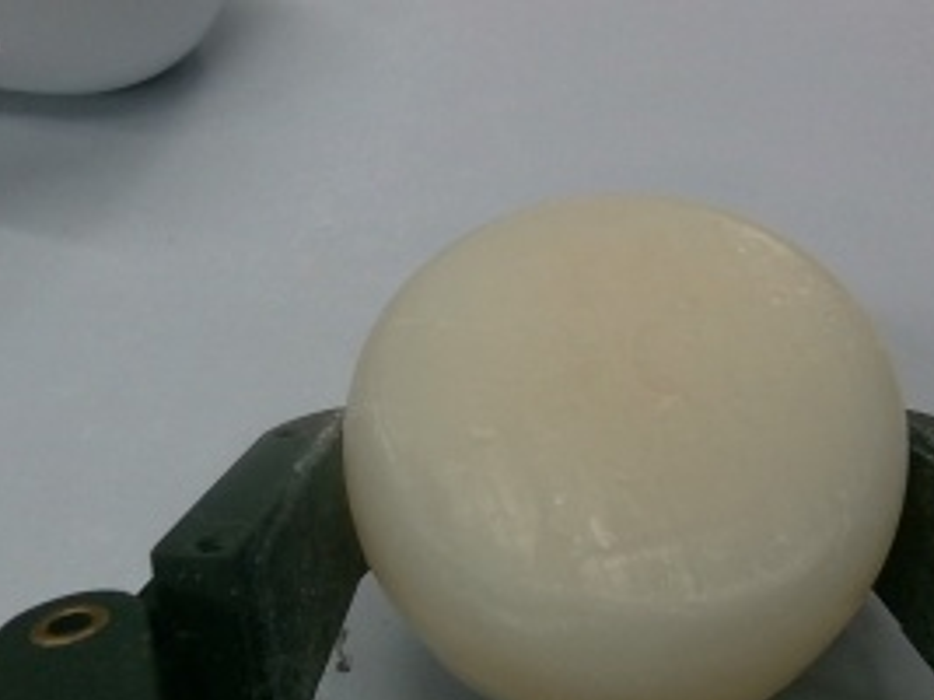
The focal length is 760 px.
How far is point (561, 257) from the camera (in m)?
0.084
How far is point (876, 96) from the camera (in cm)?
16.4
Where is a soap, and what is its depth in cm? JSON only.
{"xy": [627, 428], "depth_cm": 7.4}
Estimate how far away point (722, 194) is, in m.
0.153
